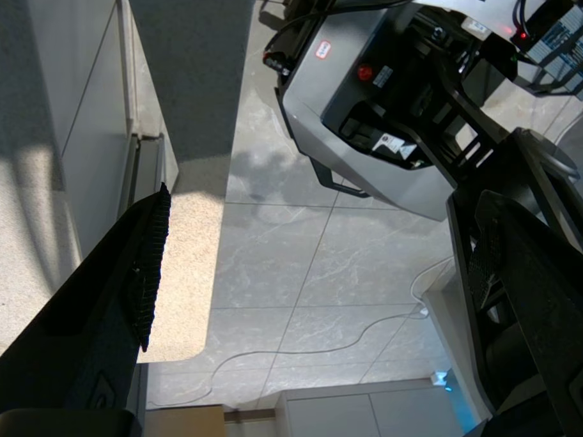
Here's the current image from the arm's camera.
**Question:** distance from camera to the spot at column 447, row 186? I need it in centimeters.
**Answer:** approx. 104.0 cm

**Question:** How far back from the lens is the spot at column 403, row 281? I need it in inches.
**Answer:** approx. 71.3 in

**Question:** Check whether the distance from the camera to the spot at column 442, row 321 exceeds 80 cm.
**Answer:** yep

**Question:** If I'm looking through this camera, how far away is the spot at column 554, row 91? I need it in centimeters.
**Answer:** approx. 85.0 cm

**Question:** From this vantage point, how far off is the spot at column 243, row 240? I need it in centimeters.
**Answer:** approx. 146.2 cm

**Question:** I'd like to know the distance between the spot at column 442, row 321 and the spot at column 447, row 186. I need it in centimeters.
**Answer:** approx. 105.0 cm

